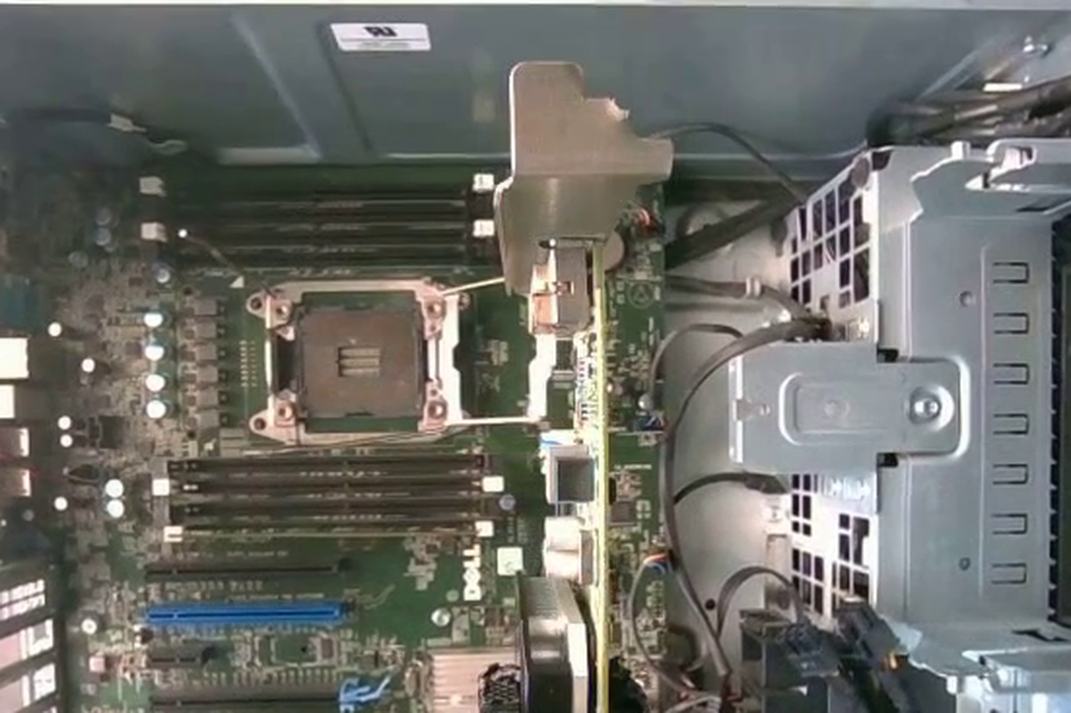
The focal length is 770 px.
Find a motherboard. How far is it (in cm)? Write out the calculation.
Position in the image: (294, 504)
Edge pixels: (49, 514), (657, 514)
Size in pixels = 657 − 49 = 608 px
Physical size ≈ 28.4 cm
Distance from the camera = focal length × physical size ÷ size in pixels = 770 × 28.4 ÷ 608 = 36.0 cm
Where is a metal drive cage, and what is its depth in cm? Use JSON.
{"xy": [935, 407], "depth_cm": 28.5}
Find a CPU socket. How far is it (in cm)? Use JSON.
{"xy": [354, 364], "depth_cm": 35.5}
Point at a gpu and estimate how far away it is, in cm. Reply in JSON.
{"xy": [568, 679], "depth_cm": 12.9}
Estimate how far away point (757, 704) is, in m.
0.31
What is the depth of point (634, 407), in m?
0.36
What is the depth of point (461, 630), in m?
0.36
